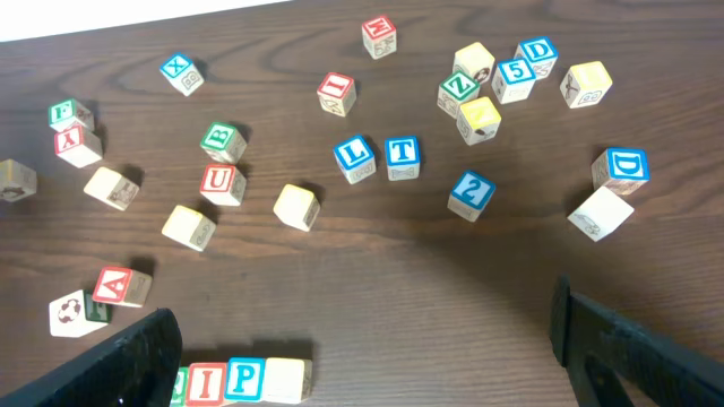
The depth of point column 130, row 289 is 325 mm.
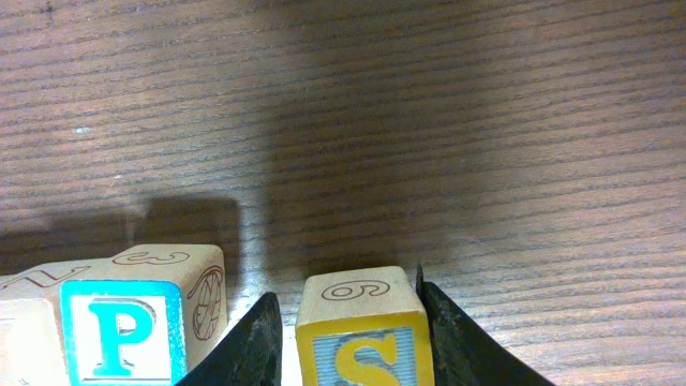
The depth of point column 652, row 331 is 112 mm.
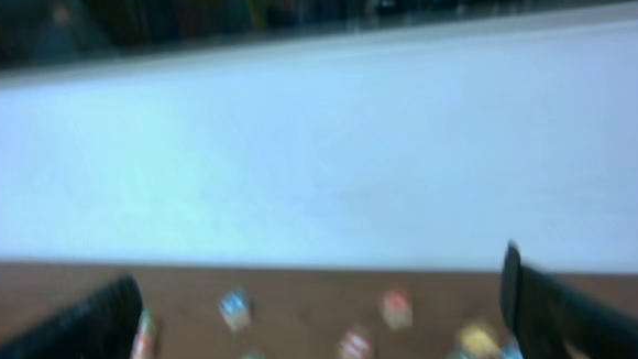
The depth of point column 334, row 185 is 559 mm.
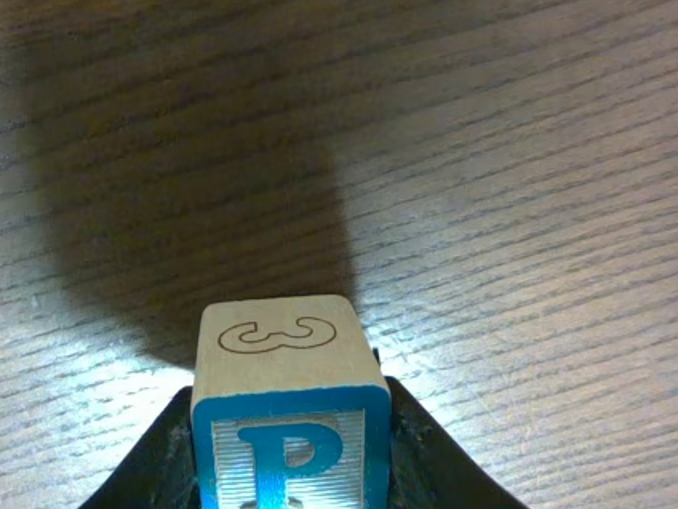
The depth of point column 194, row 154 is 90 mm.
